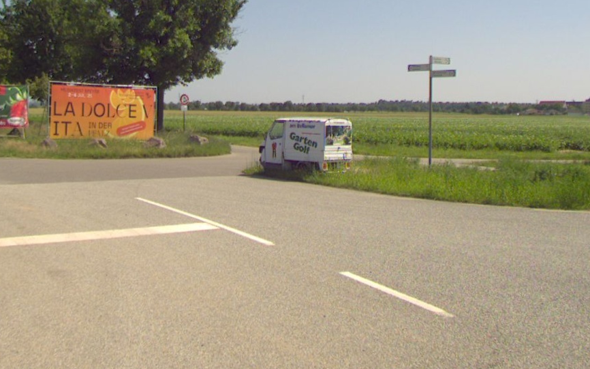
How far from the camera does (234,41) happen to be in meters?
39.2

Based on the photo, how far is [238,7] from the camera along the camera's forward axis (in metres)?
38.7

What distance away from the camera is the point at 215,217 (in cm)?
989

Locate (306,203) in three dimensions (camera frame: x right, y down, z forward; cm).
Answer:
(17, 31, 1207)

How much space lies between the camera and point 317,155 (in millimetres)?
16808

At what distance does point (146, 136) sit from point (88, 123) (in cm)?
297

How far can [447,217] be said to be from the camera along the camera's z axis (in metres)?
10.9

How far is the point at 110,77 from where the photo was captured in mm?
36599

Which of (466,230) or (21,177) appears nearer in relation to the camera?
(466,230)

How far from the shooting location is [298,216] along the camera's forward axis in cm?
1042

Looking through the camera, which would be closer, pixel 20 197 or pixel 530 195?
pixel 20 197

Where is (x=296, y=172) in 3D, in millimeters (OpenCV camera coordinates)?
(9, -298, 16960)

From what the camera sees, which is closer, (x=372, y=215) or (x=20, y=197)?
(x=372, y=215)

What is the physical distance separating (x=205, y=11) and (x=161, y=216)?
30.1 meters

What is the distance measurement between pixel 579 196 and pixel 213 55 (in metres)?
28.1

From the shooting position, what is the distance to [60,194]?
1214cm

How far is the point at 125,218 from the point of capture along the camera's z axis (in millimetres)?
9615

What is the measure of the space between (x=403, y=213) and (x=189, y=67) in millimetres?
27602

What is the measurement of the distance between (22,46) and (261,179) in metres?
48.2

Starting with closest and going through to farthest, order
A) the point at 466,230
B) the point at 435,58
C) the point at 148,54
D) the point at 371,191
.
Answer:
the point at 466,230 → the point at 371,191 → the point at 435,58 → the point at 148,54

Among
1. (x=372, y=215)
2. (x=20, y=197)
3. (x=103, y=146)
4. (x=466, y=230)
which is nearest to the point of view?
(x=466, y=230)

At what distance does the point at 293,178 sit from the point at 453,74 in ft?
20.9

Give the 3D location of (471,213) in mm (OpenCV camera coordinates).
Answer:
(2760, 425, 11434)
